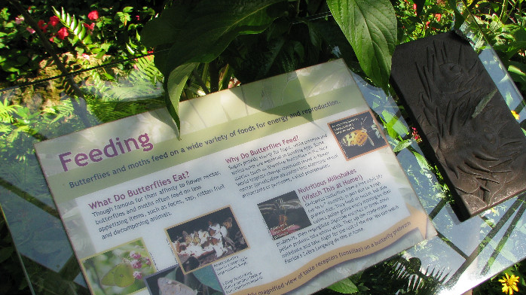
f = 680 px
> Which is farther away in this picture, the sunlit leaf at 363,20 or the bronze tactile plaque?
the bronze tactile plaque
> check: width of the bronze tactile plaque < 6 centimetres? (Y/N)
N
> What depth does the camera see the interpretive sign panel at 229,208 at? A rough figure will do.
86 centimetres
